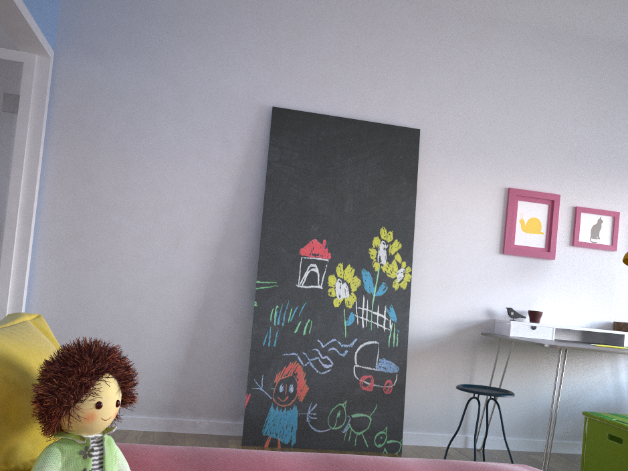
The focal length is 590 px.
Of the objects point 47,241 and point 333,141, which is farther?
point 333,141

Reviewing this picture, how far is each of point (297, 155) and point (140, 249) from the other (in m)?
1.10

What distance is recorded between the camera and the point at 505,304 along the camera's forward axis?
391 centimetres

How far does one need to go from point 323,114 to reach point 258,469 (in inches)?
107

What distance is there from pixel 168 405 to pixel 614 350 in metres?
2.53

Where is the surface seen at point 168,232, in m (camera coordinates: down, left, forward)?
(-0.02, 0.86, 3.52)

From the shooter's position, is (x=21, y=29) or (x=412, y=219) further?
(x=412, y=219)

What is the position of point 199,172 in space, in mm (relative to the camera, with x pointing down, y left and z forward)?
(-375, 689, 3589)

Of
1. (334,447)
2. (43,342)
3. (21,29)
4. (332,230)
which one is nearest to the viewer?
(43,342)

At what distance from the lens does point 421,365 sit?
3.77 meters

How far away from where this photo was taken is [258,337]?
341cm

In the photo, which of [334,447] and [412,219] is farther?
[412,219]

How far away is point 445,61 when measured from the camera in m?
3.96

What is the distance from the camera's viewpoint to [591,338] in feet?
13.1

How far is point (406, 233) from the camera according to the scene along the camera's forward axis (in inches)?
146

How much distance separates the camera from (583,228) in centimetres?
406

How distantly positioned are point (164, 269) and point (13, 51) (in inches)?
56.9

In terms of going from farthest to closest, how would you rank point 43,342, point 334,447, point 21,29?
point 334,447 → point 21,29 → point 43,342

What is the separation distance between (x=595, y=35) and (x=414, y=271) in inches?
79.6

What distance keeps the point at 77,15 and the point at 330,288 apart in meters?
2.18

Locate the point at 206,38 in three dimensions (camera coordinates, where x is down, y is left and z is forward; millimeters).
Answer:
(-1189, 653, 3663)

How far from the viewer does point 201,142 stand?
3.61m

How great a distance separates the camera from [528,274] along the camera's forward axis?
396 cm
